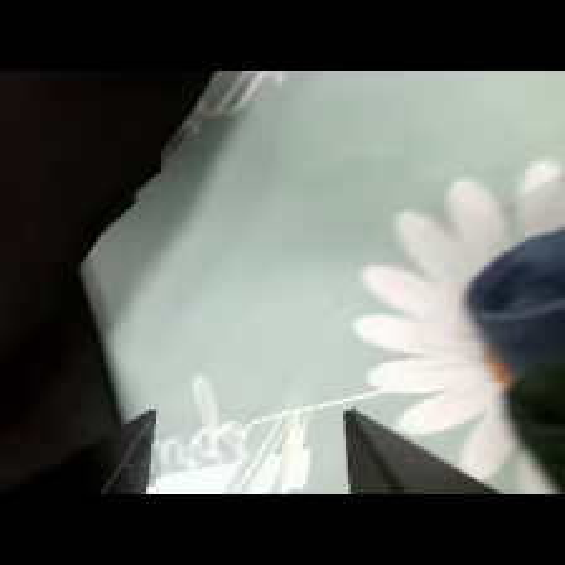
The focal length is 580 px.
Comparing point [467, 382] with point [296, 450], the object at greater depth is point [296, 450].
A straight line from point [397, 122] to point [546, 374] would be 9.1 cm long.
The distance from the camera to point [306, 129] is 19.7 cm.
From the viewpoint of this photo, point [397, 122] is 18.5 cm away.
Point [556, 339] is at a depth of 17.0 cm.
